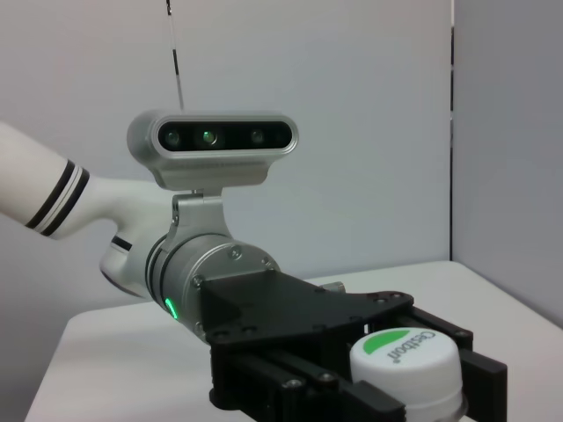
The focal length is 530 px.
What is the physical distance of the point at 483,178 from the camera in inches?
30.09

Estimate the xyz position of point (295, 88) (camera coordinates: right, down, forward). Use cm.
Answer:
(1.1, -17.5, 75.2)

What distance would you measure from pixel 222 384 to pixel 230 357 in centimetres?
1.1

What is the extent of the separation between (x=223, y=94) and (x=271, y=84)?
0.222 feet

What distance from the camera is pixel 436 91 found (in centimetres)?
79.6

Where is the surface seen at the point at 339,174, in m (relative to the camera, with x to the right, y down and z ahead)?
(0.079, -0.057, 0.799)

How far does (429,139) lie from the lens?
81.3 cm

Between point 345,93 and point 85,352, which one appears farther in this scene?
point 345,93

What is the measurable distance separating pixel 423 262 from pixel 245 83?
1.314 ft

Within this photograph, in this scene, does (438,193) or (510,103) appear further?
(438,193)

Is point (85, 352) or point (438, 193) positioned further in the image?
point (438, 193)

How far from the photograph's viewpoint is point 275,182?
0.782 m

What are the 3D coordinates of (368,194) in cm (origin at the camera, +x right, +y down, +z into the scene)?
(12.4, -2.7, 81.6)

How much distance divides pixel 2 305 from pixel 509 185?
712mm

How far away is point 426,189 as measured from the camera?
2.734 feet

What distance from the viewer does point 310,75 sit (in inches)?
29.60

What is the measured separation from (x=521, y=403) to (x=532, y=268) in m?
0.241

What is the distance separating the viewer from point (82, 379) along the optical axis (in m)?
0.578

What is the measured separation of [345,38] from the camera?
2.454 ft

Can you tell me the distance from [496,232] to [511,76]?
0.213 meters

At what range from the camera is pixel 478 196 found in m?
0.783
